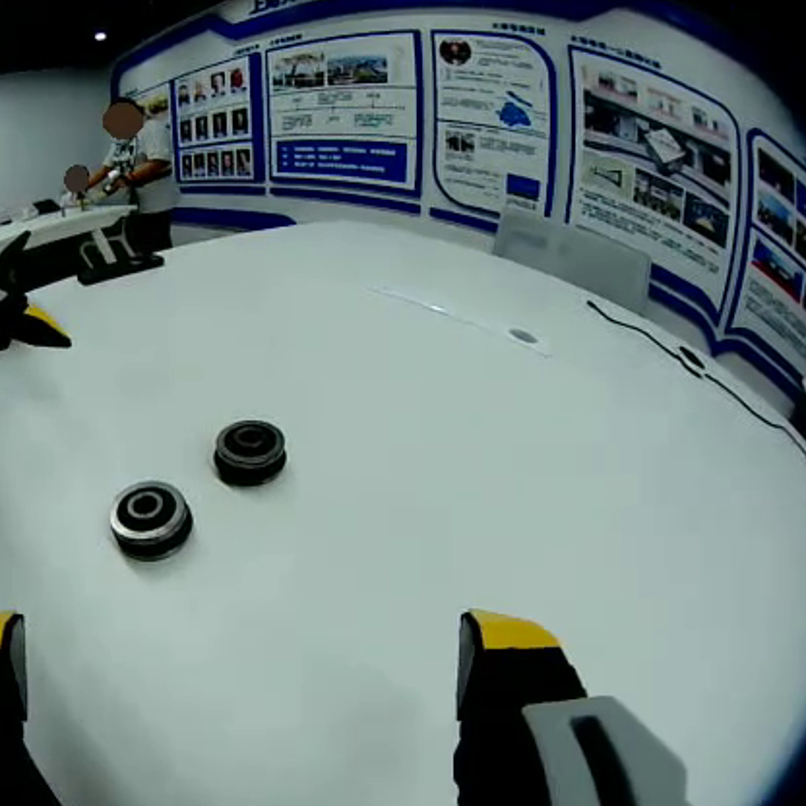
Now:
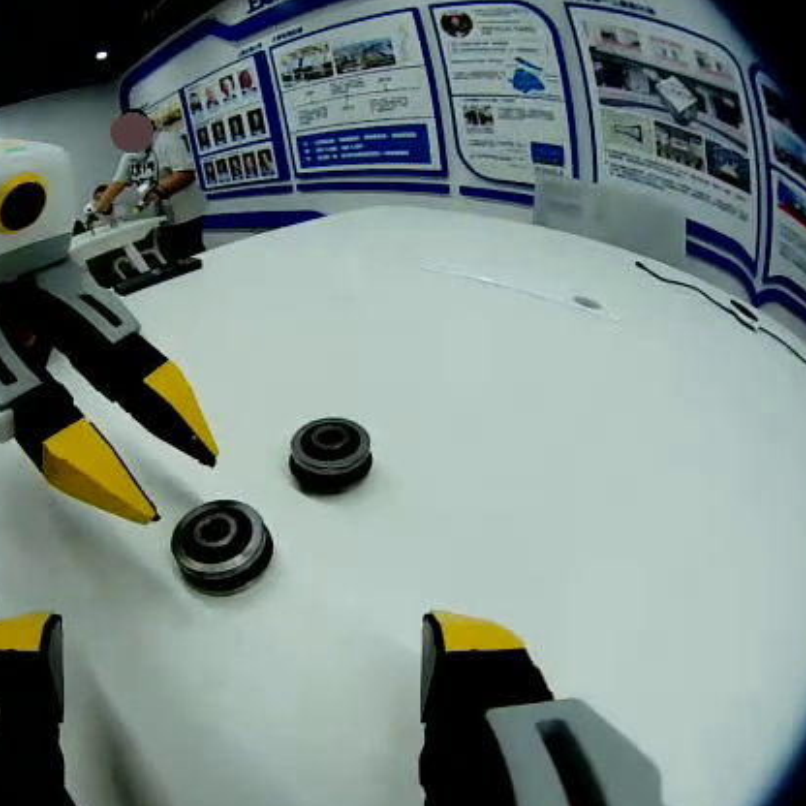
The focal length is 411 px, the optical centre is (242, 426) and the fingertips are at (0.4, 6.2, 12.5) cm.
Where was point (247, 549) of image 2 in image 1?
[169, 522]
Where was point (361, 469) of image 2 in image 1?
[275, 466]
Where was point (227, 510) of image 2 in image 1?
[156, 489]
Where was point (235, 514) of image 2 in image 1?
[162, 493]
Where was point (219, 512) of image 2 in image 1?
[150, 490]
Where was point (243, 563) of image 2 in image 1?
[165, 533]
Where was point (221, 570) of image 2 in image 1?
[147, 538]
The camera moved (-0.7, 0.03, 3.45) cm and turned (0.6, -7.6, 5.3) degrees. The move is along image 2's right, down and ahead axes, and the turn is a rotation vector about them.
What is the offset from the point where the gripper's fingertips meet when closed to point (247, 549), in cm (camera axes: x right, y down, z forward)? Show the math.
Match in image 1: (169, 522)
Lens distortion: small
With the camera's turn undone = (169, 522) rotated by (-0.6, 7.6, -5.3) degrees = (233, 529)
Parallax in y = 529 - 549 = -20 px
Pixels from centre = 529 - 426 = 103 px
Depth = (focal length * move down - pixels from centre * move ahead) / parallax = (411 * 0.03 - 103 * 3.45) / (-20) = (12.33 - 355.35) / (-20) = -343.02 / (-20) = 17.2 cm
Right of the camera ~ 0.2 cm
Down from the camera ~ 5.3 cm
From the fingertips = (right, down, depth) - fingertips = (0.2, 5.3, 17.2) - (0.4, 6.2, 12.5) = (-0.2, -0.9, 4.7) cm
Is that point where the fingertips would close? no
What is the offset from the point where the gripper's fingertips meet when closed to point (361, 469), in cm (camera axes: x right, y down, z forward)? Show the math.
Match in image 1: (275, 466)
Lens distortion: too large to triangulate
Depth by eye ~ 19.8 cm
Right of the camera ~ 5.9 cm
Down from the camera ~ 2.1 cm
From the fingertips = (right, down, depth) - fingertips = (5.9, 2.1, 19.8) - (0.4, 6.2, 12.5) = (5.5, -4.1, 7.3) cm
Is that point where the fingertips would close? no
